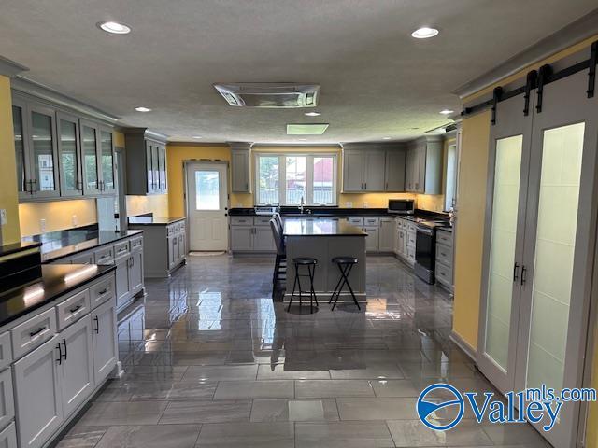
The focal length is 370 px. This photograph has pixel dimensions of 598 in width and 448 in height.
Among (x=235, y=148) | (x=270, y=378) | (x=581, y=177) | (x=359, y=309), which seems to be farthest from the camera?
(x=235, y=148)

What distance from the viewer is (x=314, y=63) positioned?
8.81 ft

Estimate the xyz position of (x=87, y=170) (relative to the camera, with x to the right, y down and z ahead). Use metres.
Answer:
(-2.46, -0.62, 4.26)

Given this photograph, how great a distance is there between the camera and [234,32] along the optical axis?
2.14 metres

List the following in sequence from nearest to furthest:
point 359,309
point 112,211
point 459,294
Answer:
point 459,294
point 359,309
point 112,211

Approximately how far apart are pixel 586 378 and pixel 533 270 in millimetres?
665

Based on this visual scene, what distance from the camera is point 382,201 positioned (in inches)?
332

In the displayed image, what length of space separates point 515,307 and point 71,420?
3018 mm

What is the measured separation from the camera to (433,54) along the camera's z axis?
2512mm

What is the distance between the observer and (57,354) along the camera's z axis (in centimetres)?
212

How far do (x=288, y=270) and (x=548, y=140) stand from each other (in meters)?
3.28

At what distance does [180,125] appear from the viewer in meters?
5.45

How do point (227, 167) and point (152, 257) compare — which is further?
point (227, 167)

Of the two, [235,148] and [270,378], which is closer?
[270,378]

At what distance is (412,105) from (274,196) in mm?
4775

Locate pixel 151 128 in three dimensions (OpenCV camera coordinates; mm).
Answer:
(-2322, -1511, 5781)

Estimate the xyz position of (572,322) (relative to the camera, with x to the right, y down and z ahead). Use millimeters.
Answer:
(1485, 535, 1990)

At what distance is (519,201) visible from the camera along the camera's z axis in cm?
248

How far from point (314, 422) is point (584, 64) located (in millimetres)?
2573

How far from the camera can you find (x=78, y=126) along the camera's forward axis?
4098 mm

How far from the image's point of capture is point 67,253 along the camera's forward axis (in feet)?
11.1

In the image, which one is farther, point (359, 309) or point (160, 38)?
point (359, 309)

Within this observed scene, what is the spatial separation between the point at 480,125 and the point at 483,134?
104 millimetres
